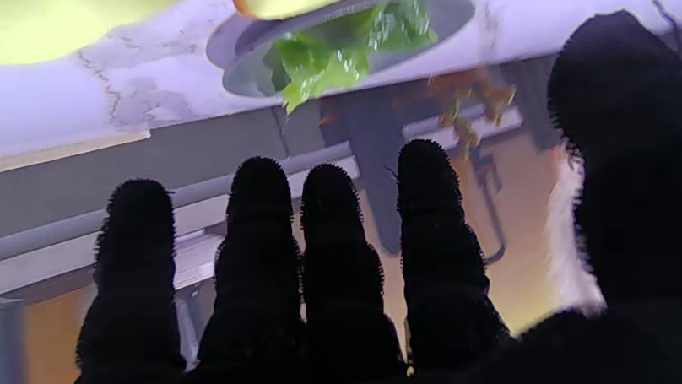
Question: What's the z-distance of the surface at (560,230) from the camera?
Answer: Around 73.9 centimeters.

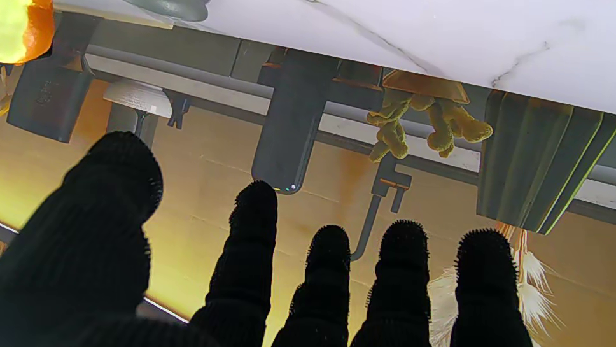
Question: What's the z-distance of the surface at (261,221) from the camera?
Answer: Around 13.2 centimeters.

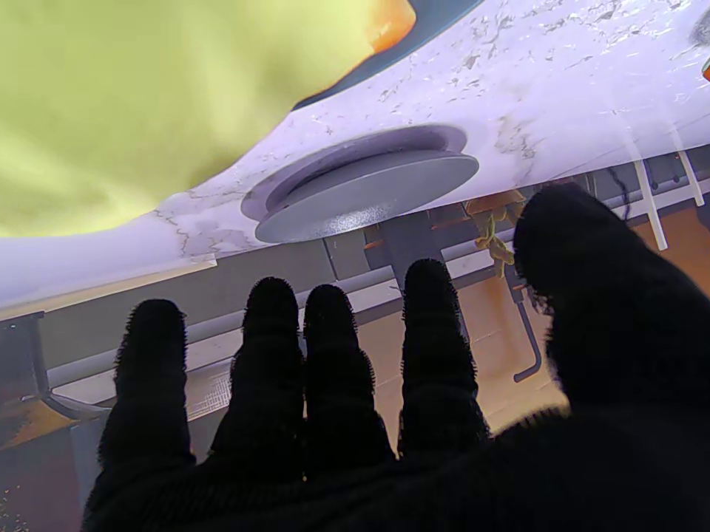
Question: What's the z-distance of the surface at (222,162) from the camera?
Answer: Around 13.2 centimeters.

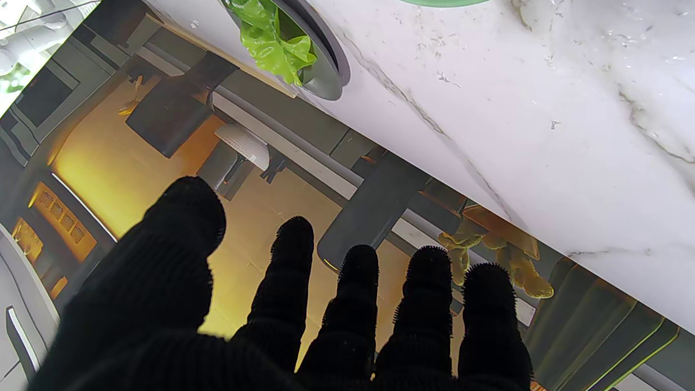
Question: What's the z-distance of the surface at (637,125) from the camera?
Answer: Around 17.8 centimeters.

